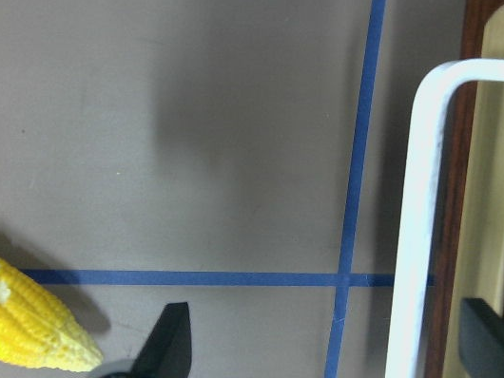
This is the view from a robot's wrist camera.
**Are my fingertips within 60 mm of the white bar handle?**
no

